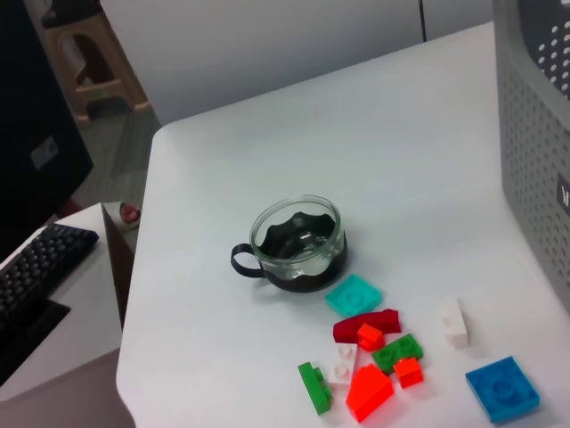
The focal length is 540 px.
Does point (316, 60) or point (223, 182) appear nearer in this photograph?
point (223, 182)

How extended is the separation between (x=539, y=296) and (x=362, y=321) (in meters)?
0.12

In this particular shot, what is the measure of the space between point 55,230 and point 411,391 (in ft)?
2.47

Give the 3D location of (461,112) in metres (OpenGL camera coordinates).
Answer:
(0.174, 0.107, -0.553)

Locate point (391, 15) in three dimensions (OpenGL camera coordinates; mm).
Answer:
(128, 256, -689)

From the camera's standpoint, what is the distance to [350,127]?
59.0cm

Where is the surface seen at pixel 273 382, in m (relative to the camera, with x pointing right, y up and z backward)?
(-0.012, -0.117, -0.385)

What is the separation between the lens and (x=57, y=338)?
768 mm

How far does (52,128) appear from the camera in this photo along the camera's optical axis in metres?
0.82

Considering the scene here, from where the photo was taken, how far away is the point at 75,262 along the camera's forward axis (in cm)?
87.5

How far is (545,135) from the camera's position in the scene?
0.31 metres

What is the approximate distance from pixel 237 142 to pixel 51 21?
2.06 meters

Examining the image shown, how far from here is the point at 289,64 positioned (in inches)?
28.49

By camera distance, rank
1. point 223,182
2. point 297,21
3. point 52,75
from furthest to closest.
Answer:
point 52,75, point 297,21, point 223,182

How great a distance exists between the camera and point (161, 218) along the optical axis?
56.6 cm

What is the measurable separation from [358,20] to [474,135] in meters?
0.26

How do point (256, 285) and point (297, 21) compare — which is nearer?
point (256, 285)

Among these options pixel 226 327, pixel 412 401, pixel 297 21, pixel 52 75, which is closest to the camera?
pixel 412 401

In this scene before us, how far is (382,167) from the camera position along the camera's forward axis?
20.66 inches

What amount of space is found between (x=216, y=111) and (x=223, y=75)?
0.182 ft

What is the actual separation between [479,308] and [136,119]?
7.439 feet

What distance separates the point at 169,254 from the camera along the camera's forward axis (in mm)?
520

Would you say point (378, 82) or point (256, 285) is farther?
point (378, 82)
